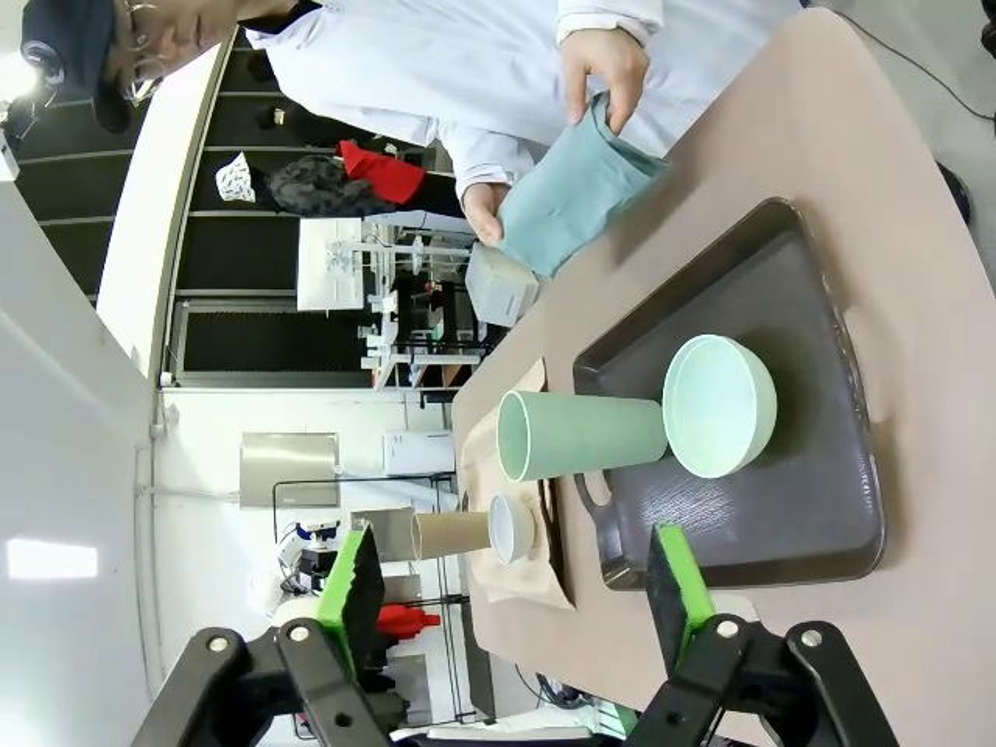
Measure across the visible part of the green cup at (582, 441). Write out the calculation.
Real span ~ 7.1 cm
Edge pixels: (582, 396), (582, 472)
Span in pixels = 472 - 396 = 76 px
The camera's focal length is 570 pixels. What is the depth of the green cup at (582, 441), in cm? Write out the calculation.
Distance from the camera = focal length * real span / span in pixels = 570 * 7.1 / 76 = 53.2 cm
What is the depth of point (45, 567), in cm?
214.0
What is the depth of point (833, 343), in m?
0.37
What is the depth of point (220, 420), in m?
4.27
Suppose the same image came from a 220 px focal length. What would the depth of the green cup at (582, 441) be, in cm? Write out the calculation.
Distance from the camera = focal length * real span / span in pixels = 220 * 7.1 / 76 = 20.6 cm
